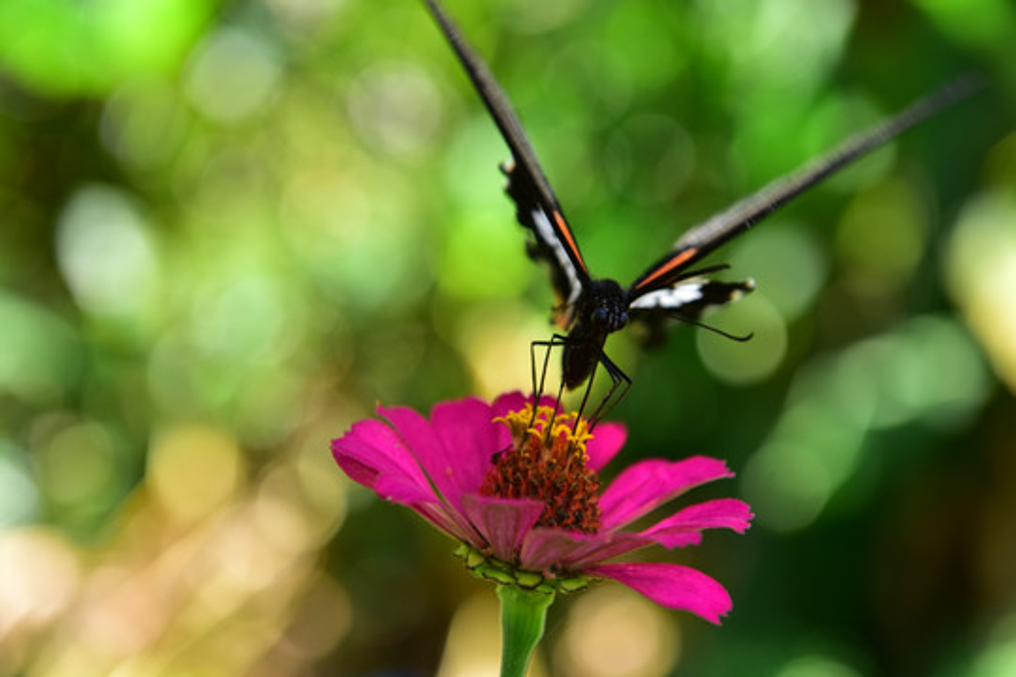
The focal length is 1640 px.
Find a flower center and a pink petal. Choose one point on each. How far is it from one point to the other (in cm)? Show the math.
Flower center: at (548, 469), depth: about 24.9 cm
Pink petal: at (672, 587), depth: about 22.1 cm
Difference across the image: about 2.1 cm
Depth difference = 24.9 - 22.1 = 2.8 cm
Total distance = sqrt(difference across the image^2 + depth difference^2) = sqrt(2.1^2 + 2.8^2) = 3.5 cm
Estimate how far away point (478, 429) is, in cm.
25.7
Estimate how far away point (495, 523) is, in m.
0.22
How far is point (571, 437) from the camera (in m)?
0.25
